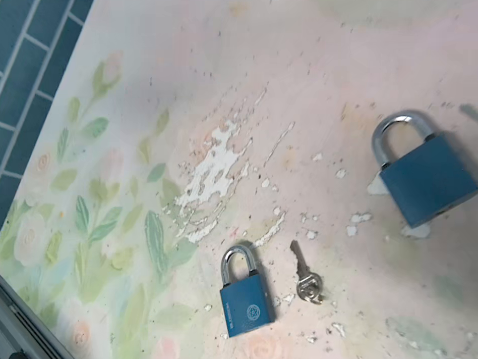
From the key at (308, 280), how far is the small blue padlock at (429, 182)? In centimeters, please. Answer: ~10.3 centimetres.
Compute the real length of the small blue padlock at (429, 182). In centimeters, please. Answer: ~7.3 centimetres.
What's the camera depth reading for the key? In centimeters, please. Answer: ~24.8 centimetres.
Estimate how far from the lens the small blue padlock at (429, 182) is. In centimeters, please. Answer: ~20.9 centimetres.
